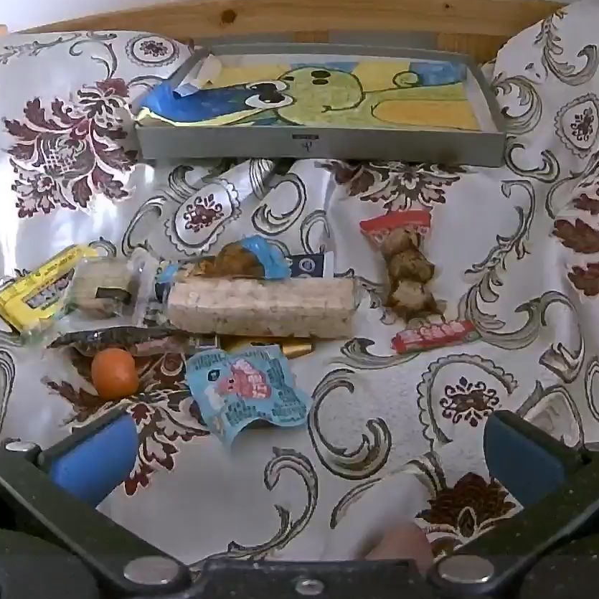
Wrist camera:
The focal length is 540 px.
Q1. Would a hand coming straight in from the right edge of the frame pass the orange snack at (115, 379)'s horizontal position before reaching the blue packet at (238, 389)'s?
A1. no

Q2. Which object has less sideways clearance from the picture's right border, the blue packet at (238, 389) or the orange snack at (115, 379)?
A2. the blue packet

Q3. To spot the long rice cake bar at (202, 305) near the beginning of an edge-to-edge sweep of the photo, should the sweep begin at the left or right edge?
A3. left

